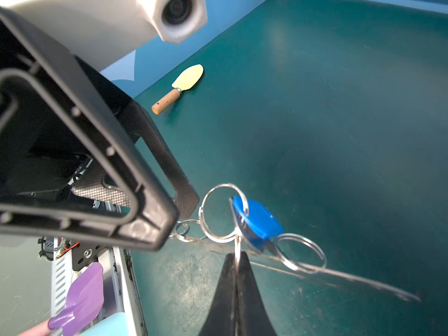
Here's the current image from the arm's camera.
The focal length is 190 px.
(1) At what distance from the camera does point column 347, row 115 appear? In mm, please. Leave out the unit.
Solution: 304
(2) From the camera, how far is point column 362, row 118? In mm, please. Leave out the unit.
Solution: 291
(3) Estimate how far from the lens point column 383, row 15 is. In mm, please. Leave out the unit.
Solution: 376
(4) From the camera, how far is point column 96, row 302? In mm, please. Leave out the unit.
Solution: 288
(5) Point column 30, row 296 is how far from the camera? In mm, please. Leave out the unit.
Solution: 362
(6) How far is point column 395, row 260 from where the picture was taken? In mm, please. Leave out the unit.
Solution: 209
(7) how far point column 174, row 89 from point column 362, row 118
In mm, please. Leave out the unit.
Solution: 417
(8) Point column 174, row 89 — depth? In mm, please. Leave out the unit.
Solution: 479
